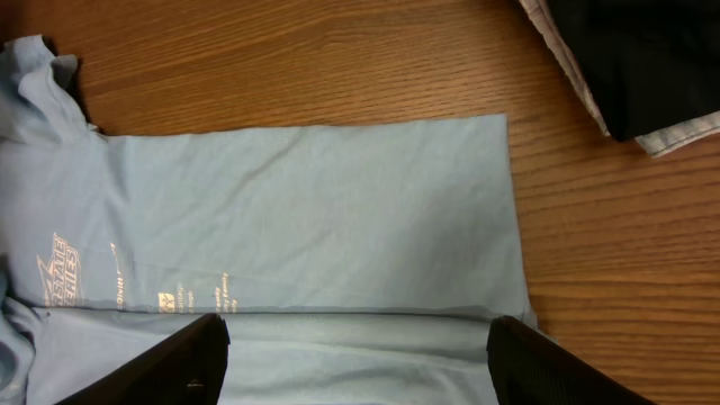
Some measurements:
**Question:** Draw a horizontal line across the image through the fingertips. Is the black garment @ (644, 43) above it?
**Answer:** yes

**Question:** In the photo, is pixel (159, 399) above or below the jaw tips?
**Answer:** below

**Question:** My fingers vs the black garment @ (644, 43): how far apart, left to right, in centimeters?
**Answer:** right: 12.0 centimeters

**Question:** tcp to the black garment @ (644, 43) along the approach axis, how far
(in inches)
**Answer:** 3.7 inches

